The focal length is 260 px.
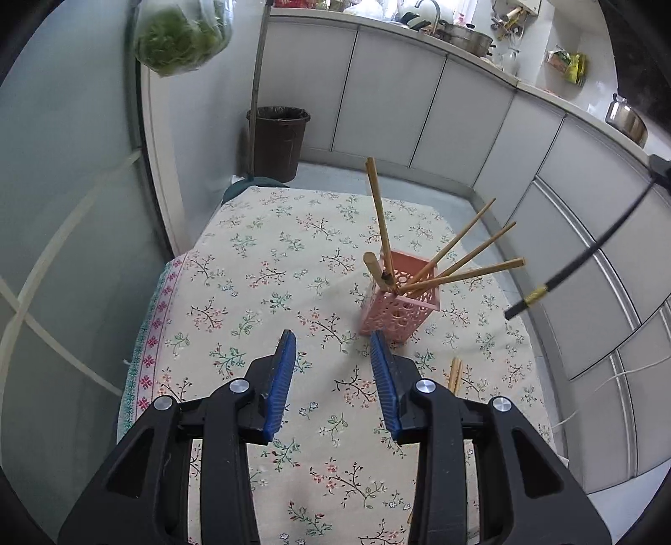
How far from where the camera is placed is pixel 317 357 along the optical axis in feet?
1.032

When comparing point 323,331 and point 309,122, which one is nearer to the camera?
point 323,331

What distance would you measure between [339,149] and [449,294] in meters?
1.002

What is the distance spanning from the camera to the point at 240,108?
0.849 meters

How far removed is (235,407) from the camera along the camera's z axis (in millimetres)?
67

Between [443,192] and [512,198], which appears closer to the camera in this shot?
[512,198]

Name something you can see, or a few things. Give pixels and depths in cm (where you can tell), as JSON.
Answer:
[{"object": "brown bin", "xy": [279, 141], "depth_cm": 88.6}, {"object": "floral tablecloth", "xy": [268, 268], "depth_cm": 39.5}, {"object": "gold band", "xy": [544, 289]}, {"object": "pink perforated holder", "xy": [398, 307], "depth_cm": 29.0}]

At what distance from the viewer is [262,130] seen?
0.845m

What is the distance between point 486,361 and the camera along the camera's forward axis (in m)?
0.348

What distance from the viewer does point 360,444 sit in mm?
249

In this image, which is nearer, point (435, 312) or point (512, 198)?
point (435, 312)

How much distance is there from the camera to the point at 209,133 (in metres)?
0.656

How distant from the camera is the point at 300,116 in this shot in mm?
932

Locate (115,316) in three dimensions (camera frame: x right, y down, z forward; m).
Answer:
(-0.317, 0.060, 0.269)

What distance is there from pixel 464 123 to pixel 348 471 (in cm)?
138.6

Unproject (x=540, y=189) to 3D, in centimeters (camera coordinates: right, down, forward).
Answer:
(83.1, -34.6, 76.2)

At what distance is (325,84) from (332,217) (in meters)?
0.844

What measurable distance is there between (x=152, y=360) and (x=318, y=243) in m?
0.322
